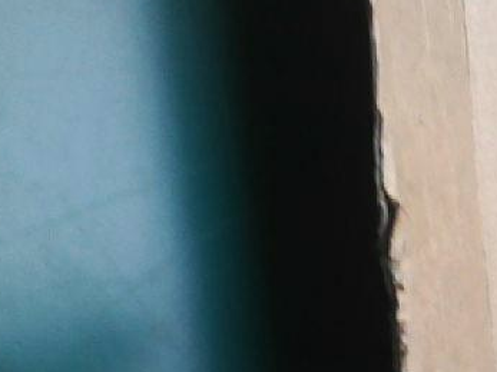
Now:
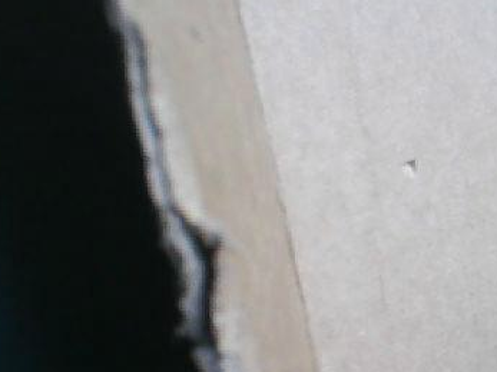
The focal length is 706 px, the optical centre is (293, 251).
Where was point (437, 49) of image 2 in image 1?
out of view
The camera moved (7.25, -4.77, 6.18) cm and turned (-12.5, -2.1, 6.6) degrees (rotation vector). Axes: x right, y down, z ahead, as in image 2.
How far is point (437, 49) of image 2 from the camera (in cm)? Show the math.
Same point in image 1: out of view, so can't triangulate
Estimated depth: about 19.4 cm
